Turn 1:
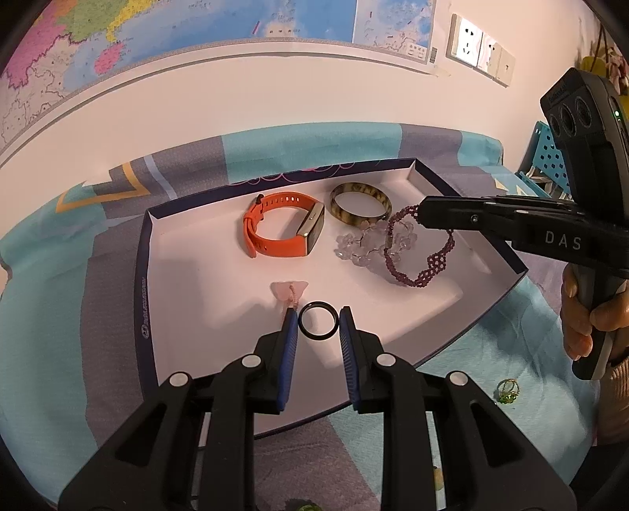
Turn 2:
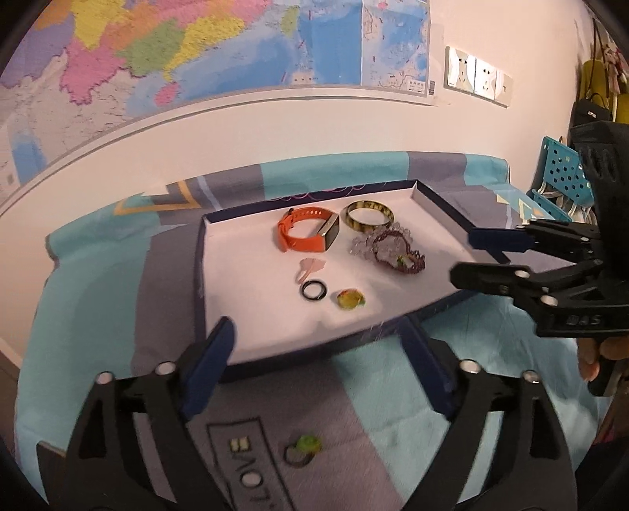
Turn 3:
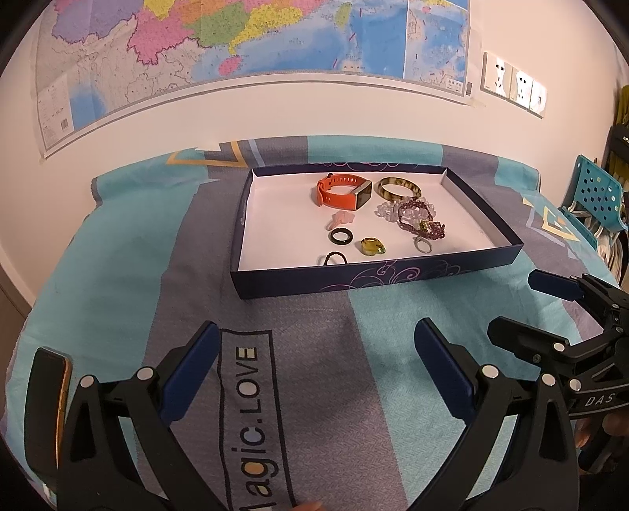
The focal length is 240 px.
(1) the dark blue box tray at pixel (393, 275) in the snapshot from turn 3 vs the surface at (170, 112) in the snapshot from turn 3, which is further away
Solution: The surface at (170, 112) in the snapshot from turn 3.
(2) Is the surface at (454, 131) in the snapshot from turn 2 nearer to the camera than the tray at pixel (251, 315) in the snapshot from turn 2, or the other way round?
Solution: The tray at pixel (251, 315) in the snapshot from turn 2.
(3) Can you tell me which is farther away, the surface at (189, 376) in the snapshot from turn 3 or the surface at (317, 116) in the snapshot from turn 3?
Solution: The surface at (317, 116) in the snapshot from turn 3.
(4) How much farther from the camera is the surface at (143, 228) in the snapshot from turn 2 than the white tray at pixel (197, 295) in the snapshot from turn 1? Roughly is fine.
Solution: 144 mm.
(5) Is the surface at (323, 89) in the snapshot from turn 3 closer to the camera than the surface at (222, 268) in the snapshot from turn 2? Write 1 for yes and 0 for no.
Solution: 0
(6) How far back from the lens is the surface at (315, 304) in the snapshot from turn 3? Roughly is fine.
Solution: 184 mm.
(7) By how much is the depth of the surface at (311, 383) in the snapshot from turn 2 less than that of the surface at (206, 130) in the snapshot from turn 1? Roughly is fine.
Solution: 75 mm.
